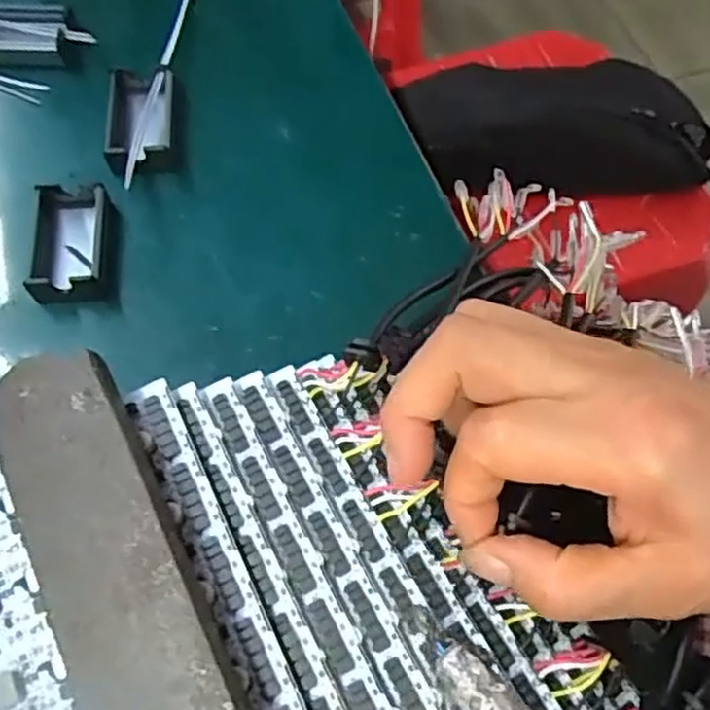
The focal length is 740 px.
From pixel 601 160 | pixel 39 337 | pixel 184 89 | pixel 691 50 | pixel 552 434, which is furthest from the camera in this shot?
pixel 691 50

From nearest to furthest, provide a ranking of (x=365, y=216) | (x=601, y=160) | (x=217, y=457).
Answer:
1. (x=217, y=457)
2. (x=365, y=216)
3. (x=601, y=160)

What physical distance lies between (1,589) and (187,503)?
5.6cm

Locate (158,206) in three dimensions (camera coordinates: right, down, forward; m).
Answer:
(-0.090, -0.068, 0.336)

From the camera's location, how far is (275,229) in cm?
33.3

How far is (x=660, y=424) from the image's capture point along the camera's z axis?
0.608ft

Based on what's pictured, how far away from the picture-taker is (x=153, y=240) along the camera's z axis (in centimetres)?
32.6

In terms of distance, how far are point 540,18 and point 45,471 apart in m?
1.49

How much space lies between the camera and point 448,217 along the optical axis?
0.33 meters

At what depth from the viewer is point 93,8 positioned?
455 mm

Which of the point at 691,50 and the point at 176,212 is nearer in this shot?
the point at 176,212

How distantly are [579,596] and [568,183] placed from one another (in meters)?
0.46

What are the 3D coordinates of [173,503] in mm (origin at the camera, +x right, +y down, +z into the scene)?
(-52, 43, 212)

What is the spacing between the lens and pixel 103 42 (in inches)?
18.33

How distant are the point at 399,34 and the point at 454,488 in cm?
116.2

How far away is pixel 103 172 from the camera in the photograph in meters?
0.34

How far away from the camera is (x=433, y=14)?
1403 mm

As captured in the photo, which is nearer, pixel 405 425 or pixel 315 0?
pixel 405 425

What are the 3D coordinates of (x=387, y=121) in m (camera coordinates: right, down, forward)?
(0.016, -0.113, 0.357)

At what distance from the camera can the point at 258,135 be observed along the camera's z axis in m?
0.36

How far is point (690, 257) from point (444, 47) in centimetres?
96.2

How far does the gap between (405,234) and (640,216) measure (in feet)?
1.19

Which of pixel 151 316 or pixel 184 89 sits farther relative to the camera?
pixel 184 89
